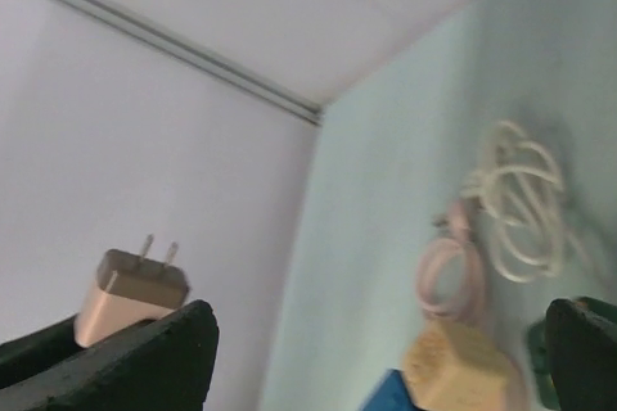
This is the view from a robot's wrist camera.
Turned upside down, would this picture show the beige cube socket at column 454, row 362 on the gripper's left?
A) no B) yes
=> B) yes
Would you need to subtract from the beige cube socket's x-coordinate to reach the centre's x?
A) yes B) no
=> A) yes
